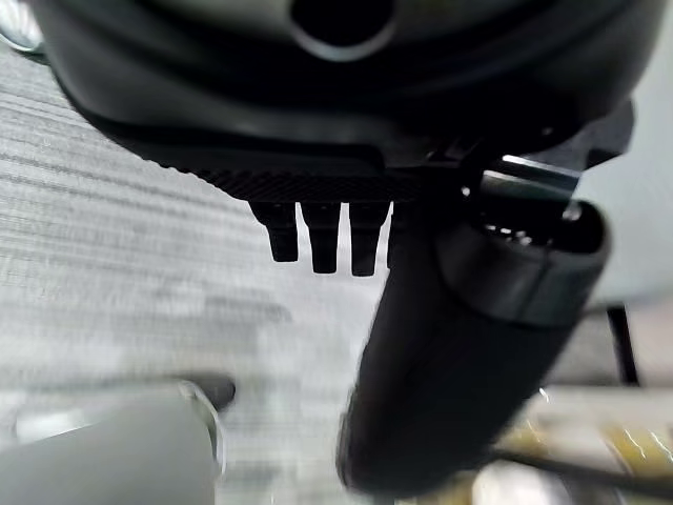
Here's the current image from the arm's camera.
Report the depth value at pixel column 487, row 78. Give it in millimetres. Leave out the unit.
45

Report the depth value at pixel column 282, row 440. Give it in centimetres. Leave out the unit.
53.0

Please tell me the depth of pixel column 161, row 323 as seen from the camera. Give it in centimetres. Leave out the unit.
47.9

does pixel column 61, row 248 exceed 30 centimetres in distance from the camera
yes

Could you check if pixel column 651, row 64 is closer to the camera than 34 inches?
yes

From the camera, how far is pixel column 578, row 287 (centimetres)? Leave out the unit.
4.7

